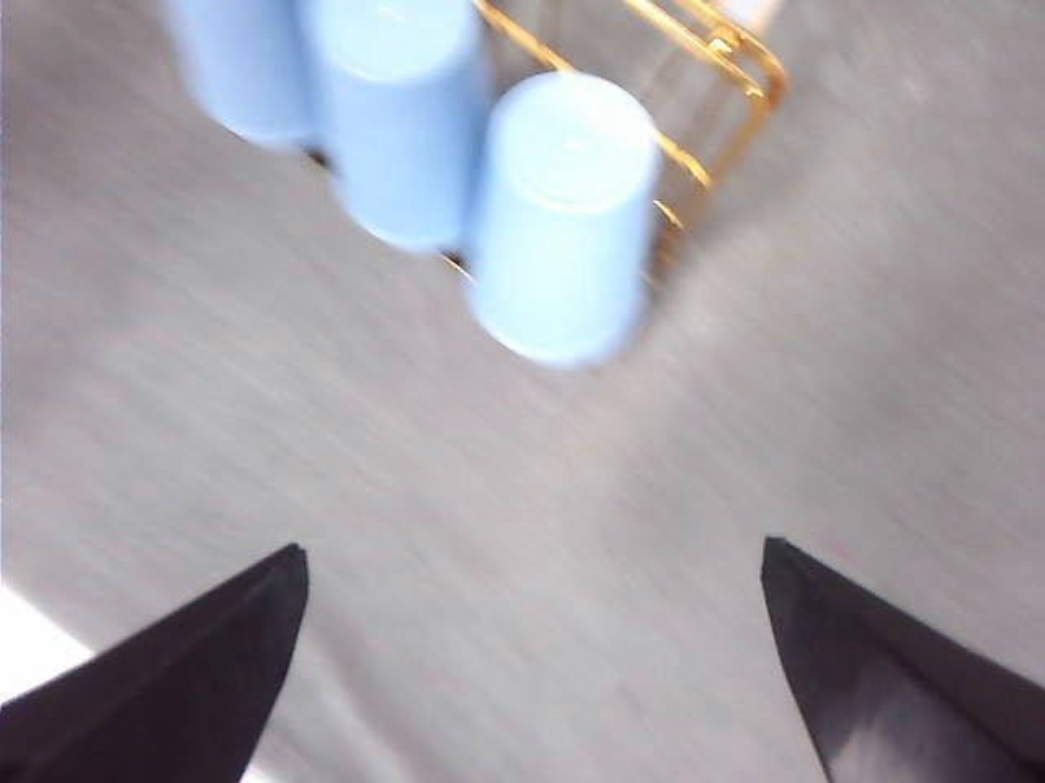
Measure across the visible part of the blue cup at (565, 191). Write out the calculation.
Real size: about 12.7 cm
Opposite edges: (546, 362), (579, 73)
Size in pixels = sqrt((579 - 546)^2 + (362 - 73)^2) = 291 px
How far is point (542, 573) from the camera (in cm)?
37.2
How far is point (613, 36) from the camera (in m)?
0.423
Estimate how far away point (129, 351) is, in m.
0.375
